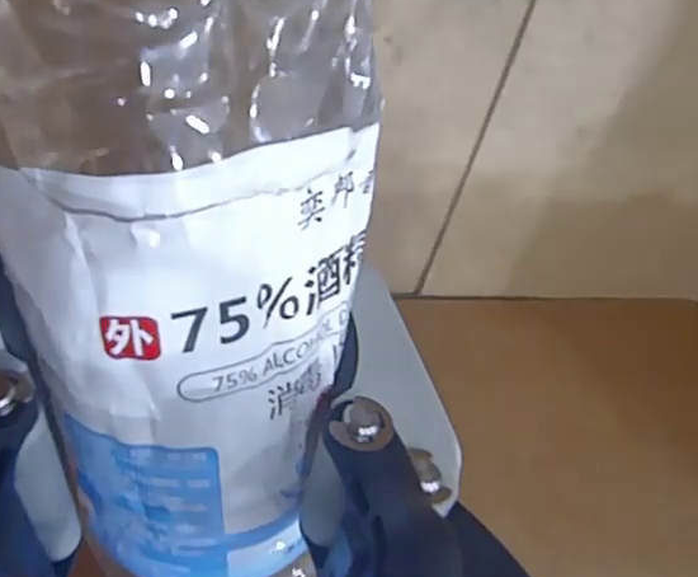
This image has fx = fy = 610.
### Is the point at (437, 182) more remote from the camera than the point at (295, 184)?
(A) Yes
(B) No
A

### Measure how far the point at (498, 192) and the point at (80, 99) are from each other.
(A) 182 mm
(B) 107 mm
A

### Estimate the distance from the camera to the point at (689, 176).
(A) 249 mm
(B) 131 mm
A

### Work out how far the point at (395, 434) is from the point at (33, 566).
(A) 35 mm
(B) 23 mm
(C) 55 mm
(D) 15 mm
C

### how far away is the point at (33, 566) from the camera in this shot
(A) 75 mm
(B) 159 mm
A

